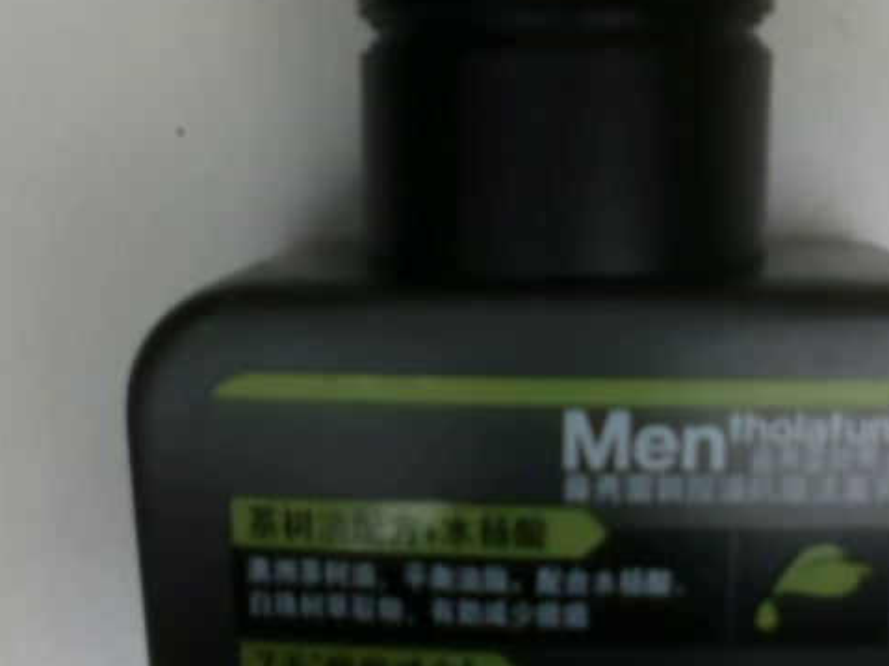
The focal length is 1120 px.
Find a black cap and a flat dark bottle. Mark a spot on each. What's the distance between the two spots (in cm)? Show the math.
Black cap: at (570, 140), depth: about 7.5 cm
Flat dark bottle: at (563, 583), depth: about 7.3 cm
Gap in the image plane: about 2.9 cm
Depth gap = 7.5 - 7.3 = 0.2 cm
Total distance = sqrt(gap in the image plane^2 + depth gap^2) = sqrt(2.9^2 + 0.2^2) = 2.9 cm
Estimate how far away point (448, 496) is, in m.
0.072
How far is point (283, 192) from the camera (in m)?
0.110
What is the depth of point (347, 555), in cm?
7.4
